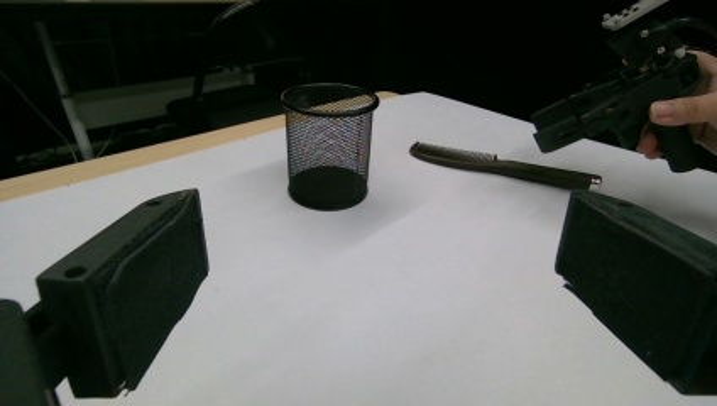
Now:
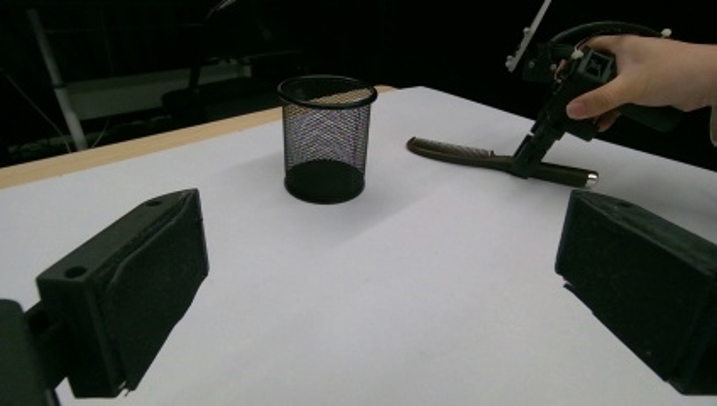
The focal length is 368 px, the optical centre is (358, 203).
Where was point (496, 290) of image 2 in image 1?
[500, 295]
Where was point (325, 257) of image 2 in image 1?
[329, 264]
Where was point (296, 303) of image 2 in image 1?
[300, 310]
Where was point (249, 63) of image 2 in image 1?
[252, 71]
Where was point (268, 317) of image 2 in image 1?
[272, 323]
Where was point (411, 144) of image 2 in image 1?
[414, 149]
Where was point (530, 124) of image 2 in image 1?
[530, 127]
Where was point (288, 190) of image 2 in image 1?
[291, 197]
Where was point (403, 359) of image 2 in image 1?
[407, 365]
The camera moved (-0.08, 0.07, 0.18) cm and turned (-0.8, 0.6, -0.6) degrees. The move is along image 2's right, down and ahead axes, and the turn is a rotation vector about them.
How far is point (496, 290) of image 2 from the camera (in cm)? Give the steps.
Same point in image 1: (500, 295)
Lens distortion: small
With the camera's turn undone = (500, 295) rotated by (0.8, -0.6, 0.6) degrees = (494, 291)
Shift in x = 494 - 496 = -2 px, too small to triangulate
Depth by eye ~ 27.4 cm
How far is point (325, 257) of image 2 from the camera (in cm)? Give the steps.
Same point in image 1: (329, 264)
Lens distortion: small
With the camera's turn undone = (329, 264) rotated by (0.8, -0.6, 0.6) degrees = (325, 258)
Shift in y = 258 - 257 = 1 px, too small to triangulate
Depth by eye ~ 29.1 cm
